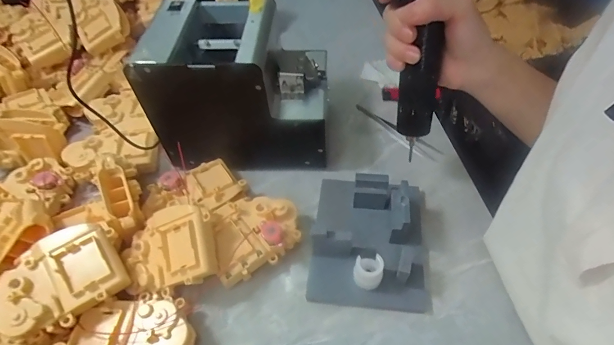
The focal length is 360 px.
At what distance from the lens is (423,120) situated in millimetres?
351

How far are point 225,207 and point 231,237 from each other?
0.033 meters

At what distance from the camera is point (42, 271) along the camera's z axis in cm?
30.5

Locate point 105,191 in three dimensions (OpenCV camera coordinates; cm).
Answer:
(-18.7, 1.8, 34.7)

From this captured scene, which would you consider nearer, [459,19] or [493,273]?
[459,19]

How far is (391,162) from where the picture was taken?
43.5 centimetres

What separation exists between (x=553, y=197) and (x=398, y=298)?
15.1cm

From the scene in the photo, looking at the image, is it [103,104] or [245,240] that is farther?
[103,104]

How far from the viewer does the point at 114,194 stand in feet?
1.146

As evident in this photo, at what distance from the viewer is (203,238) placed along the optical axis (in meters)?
0.315

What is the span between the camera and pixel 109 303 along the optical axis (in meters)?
0.310

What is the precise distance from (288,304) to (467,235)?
7.72 inches

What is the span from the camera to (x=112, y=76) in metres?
0.510

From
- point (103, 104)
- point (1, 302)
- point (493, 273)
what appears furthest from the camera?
point (103, 104)

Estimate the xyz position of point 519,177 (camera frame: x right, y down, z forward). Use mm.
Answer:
(186, 4, 309)

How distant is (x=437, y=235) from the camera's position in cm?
36.7

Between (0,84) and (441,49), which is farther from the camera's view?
(0,84)

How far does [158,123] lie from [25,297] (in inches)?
7.70

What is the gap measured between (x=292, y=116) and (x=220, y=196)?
11.1 cm

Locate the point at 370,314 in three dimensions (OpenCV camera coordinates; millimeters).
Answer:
(58, 129, 323)

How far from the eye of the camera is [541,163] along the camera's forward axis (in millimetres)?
288

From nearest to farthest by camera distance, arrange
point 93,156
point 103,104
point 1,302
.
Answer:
1. point 1,302
2. point 93,156
3. point 103,104

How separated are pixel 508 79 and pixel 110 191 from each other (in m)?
0.380
